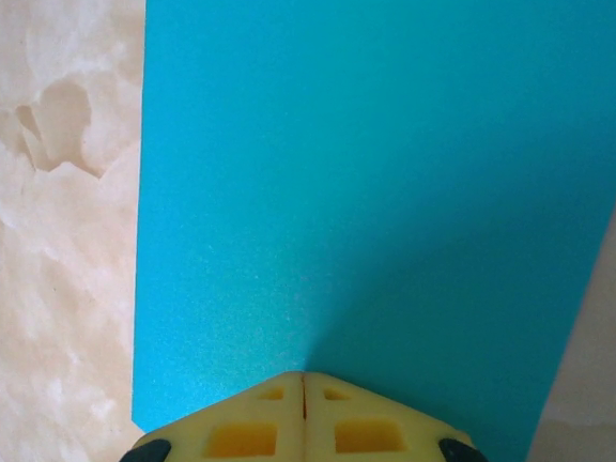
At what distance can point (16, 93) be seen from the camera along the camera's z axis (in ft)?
0.438

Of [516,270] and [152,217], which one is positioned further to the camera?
[152,217]

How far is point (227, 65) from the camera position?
0.088 meters

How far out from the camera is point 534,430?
70 millimetres

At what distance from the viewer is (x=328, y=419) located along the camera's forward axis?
0.229ft

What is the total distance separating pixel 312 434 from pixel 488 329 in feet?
0.109

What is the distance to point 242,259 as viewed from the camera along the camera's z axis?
0.094m

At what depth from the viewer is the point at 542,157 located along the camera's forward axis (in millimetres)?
63

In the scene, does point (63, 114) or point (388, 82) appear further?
point (63, 114)

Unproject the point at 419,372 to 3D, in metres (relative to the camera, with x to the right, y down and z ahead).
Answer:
(0.020, 0.026, 0.077)

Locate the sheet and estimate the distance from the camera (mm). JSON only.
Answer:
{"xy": [365, 189], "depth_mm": 77}

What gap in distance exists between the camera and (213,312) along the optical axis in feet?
0.334

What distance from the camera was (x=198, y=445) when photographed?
6.2 centimetres

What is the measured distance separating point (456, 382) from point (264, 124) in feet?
0.200

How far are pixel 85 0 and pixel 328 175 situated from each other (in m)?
0.086

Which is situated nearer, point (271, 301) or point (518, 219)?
point (518, 219)

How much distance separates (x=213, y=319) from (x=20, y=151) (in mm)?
94

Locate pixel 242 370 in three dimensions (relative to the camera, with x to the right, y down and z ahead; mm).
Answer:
(-16, 33, 100)
